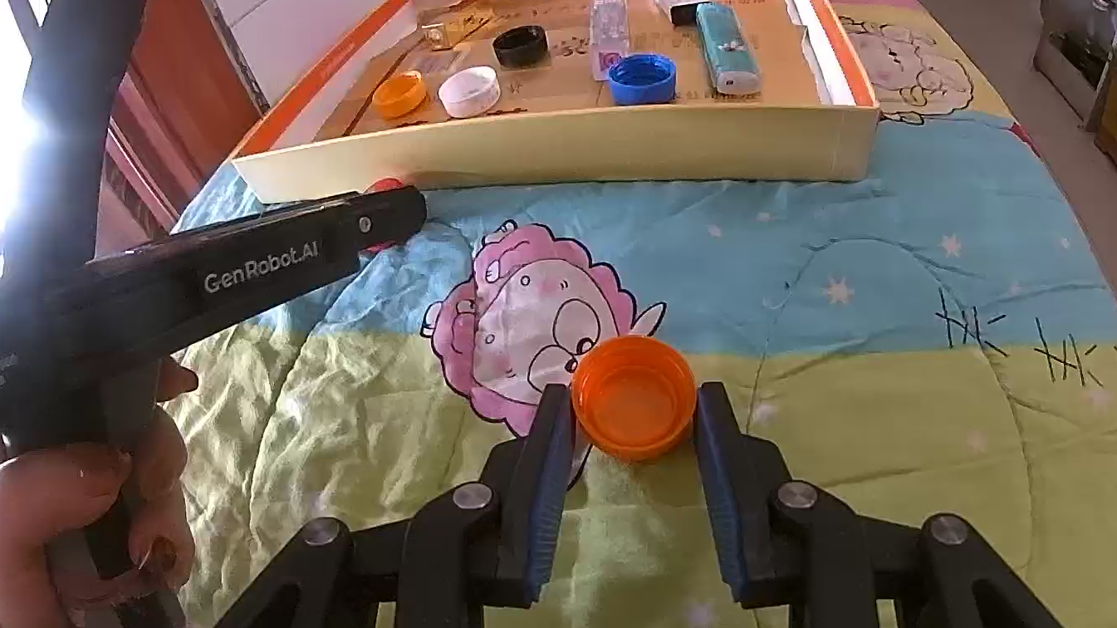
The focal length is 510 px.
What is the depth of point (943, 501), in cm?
10.4
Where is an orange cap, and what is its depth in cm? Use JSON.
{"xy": [634, 392], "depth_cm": 12.1}
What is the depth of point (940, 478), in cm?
10.8
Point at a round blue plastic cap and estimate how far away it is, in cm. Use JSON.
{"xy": [639, 77], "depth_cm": 22.6}
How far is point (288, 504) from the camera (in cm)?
12.2
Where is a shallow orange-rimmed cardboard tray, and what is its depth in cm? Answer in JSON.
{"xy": [708, 137], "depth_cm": 17.2}
